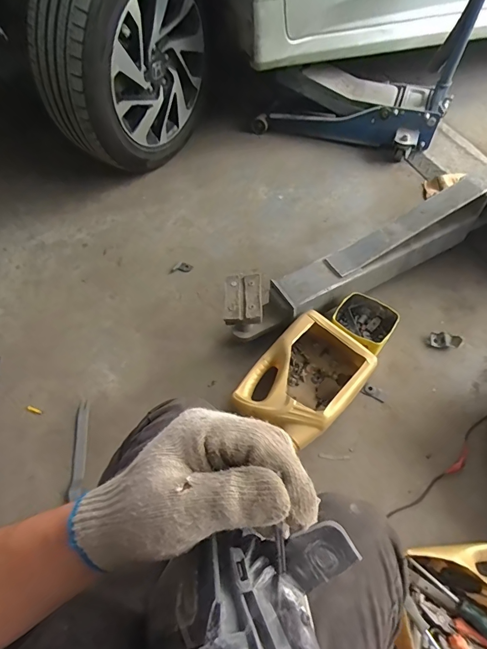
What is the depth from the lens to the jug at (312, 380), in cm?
81.9
